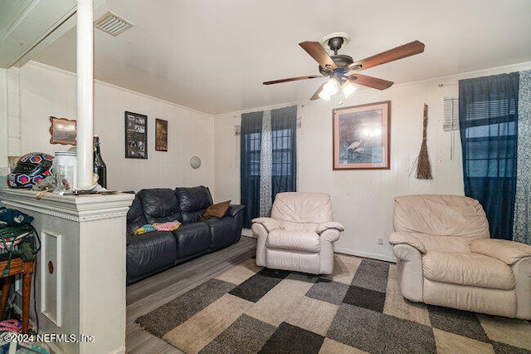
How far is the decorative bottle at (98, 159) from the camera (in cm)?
158.5
